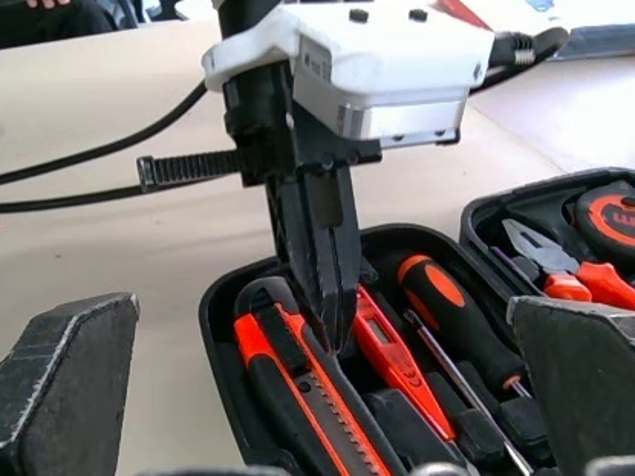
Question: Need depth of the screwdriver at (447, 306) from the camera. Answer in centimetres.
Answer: 27.9 centimetres

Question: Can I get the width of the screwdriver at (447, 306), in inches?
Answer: 0.9 inches

